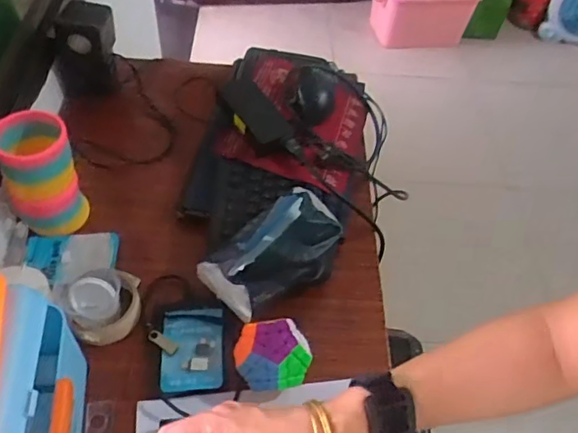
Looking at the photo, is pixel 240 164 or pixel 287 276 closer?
pixel 287 276

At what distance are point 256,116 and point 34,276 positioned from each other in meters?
0.36

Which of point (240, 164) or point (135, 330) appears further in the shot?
point (240, 164)

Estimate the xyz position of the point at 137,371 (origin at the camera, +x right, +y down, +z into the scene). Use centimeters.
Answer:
(-17.5, 17.9, 61.2)

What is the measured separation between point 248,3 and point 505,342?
8.794 feet

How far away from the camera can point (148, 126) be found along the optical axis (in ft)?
2.81

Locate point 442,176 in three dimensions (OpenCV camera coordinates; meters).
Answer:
(0.583, -0.151, 2.011)

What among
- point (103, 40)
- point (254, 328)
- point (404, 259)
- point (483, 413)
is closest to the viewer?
point (483, 413)

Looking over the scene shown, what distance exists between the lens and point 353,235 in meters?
0.76

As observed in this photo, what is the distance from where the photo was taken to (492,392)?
398 mm

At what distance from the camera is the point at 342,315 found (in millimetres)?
680

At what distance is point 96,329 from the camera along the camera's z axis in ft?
1.98

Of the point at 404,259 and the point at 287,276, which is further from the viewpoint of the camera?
the point at 404,259

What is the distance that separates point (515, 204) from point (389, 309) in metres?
0.69

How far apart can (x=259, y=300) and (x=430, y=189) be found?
1.50 meters

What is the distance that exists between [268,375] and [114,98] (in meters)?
0.54

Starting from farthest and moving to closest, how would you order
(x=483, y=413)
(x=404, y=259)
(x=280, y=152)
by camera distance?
1. (x=404, y=259)
2. (x=280, y=152)
3. (x=483, y=413)

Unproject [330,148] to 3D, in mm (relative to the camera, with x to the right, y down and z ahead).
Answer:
(60, -100, 770)

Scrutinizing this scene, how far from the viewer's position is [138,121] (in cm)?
86.1

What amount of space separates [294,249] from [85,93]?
467 mm

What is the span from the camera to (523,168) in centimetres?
216.6

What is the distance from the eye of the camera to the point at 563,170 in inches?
84.31

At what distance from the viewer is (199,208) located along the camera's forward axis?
730 mm
